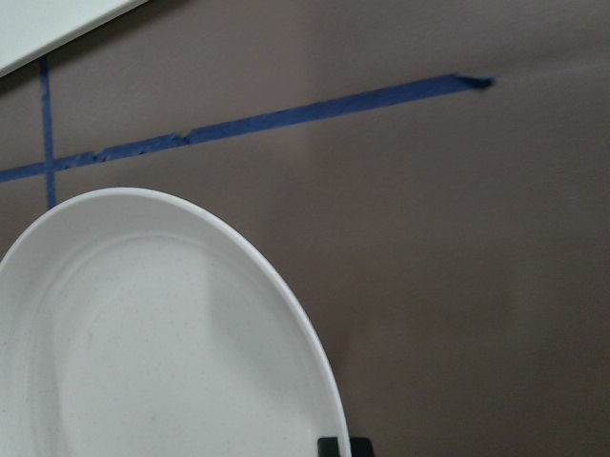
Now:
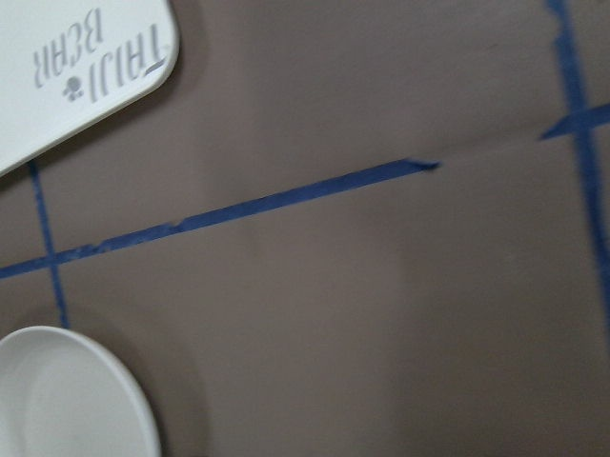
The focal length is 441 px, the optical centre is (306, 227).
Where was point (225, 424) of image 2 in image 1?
hidden
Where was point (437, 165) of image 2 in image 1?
[492, 82]
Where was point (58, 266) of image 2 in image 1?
[55, 173]
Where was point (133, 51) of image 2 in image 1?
out of view
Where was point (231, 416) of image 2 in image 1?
hidden
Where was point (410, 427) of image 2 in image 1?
[415, 391]
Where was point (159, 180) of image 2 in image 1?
[172, 85]
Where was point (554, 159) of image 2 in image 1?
out of view
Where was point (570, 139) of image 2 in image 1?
out of view
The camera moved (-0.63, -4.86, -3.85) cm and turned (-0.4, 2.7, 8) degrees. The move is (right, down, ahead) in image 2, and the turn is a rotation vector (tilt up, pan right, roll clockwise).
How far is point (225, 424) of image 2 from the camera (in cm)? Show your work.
Same point in image 1: hidden, so can't triangulate
Depth ≈ 32.8 cm
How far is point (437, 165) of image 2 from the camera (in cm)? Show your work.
Same point in image 1: (492, 82)
Lens distortion: small
With the camera's turn undone = (492, 82) rotated by (0.4, -2.7, -8) degrees = (447, 58)
Shift in y = 58 - 165 = -107 px
Pixels from centre = 58 - 227 = -169 px
Depth = (focal length × move down - pixels from centre × move ahead) / shift = (441 × (-4.86) - (-169) × (-3.85)) / (-107) = (-2143.26 - 650.65) / (-107) = -2793.91 / (-107) = 26.1 cm
